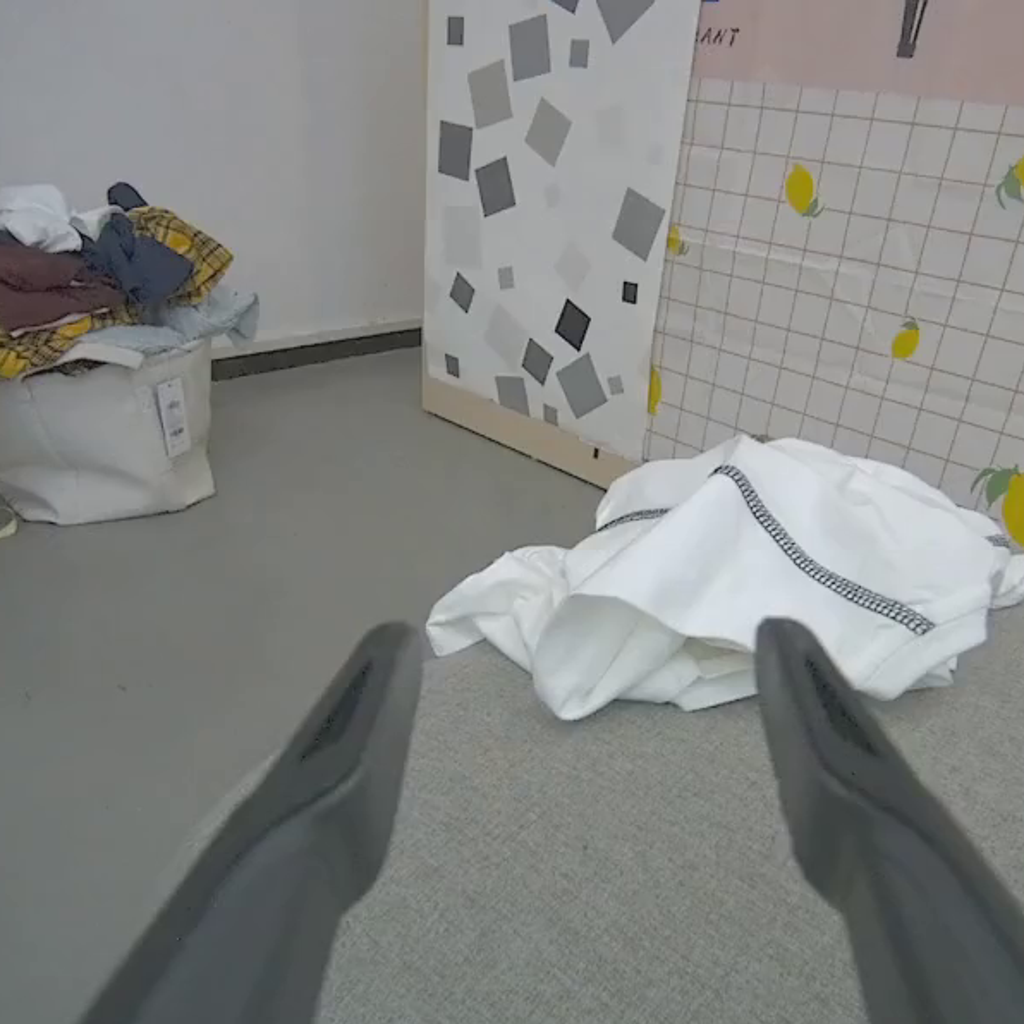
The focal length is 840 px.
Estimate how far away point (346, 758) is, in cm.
8.4
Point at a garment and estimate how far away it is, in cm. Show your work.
Pixel: (756, 530)
Edge pixels: (725, 443), (741, 697)
Apparent size = sqrt((741 - 725)^2 + (697 - 443)^2) = 255 px
Actual size: about 11.6 cm
Distance from the camera = focal length * actual size / apparent size = 840 * 11.6 / 255 = 38.2 cm
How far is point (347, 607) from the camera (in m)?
1.153
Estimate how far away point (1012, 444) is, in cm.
97.1
